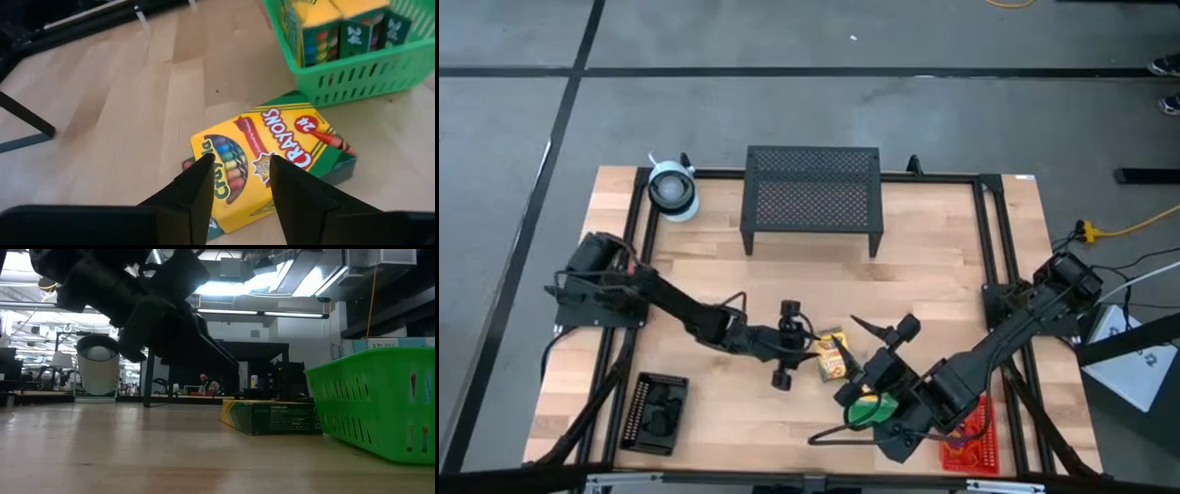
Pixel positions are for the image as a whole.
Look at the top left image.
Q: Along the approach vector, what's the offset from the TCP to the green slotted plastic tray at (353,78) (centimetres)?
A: 7.4 centimetres.
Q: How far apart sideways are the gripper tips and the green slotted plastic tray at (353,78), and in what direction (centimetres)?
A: Right: 9.3 centimetres.
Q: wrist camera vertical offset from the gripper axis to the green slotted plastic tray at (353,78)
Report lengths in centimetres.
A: Up: 3.2 centimetres.
